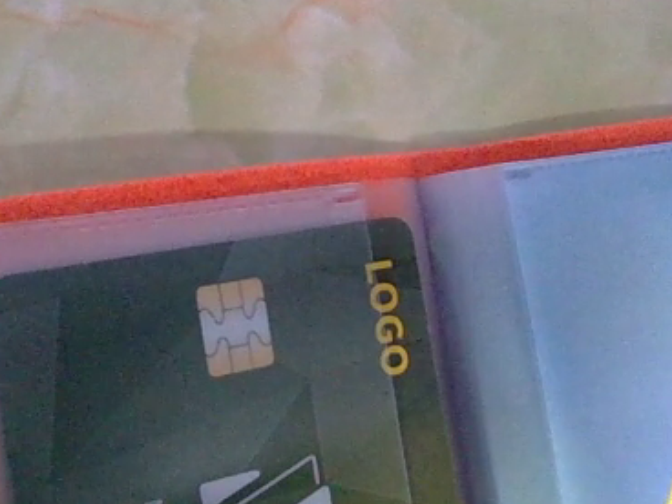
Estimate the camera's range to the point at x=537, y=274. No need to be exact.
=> 10 centimetres
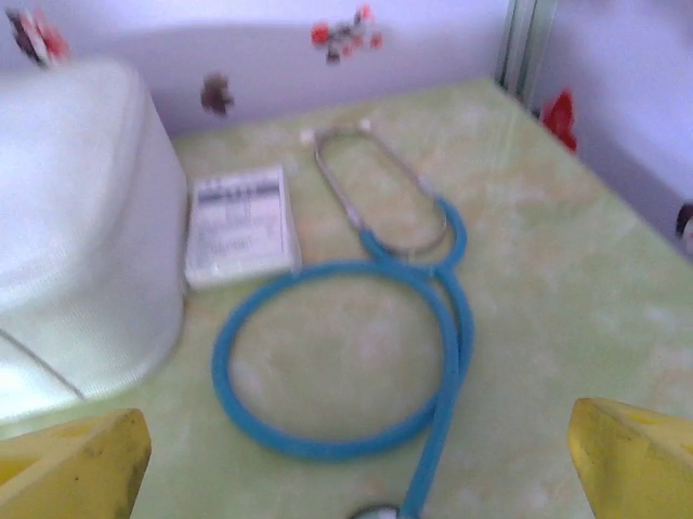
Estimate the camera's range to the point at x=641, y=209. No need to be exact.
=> 35 centimetres
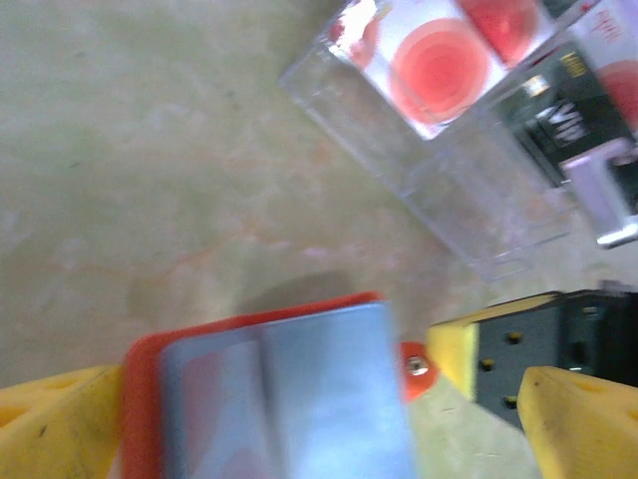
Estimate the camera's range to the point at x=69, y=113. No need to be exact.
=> 15 centimetres
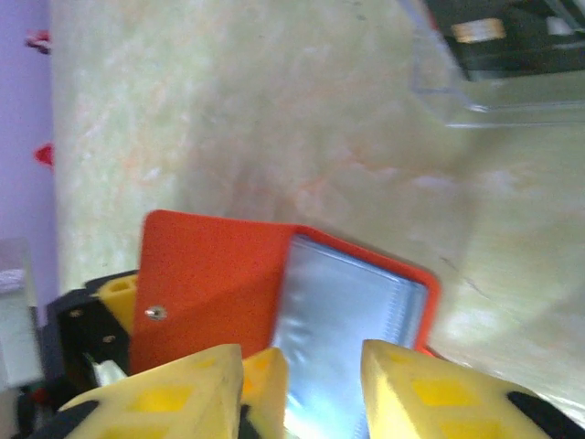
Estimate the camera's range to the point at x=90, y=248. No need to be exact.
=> 41 centimetres
